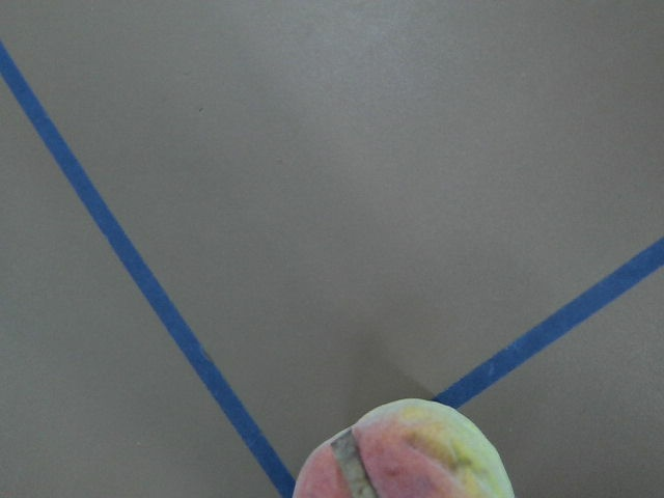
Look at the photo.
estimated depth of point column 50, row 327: 25.3 centimetres
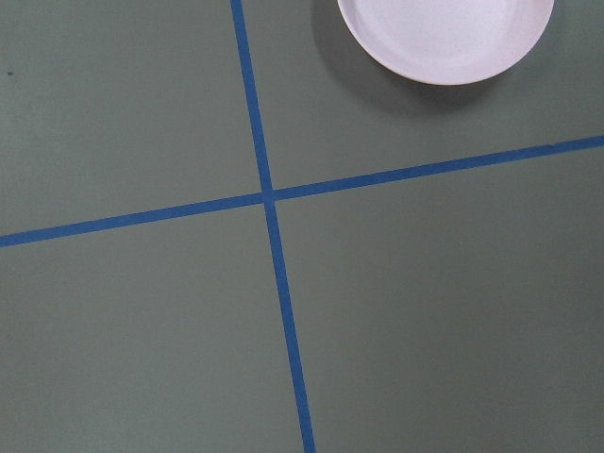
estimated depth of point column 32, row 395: 39.2 centimetres
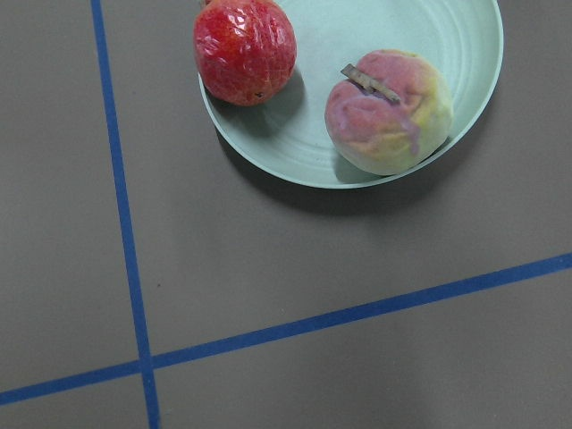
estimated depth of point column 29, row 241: 36.6 centimetres
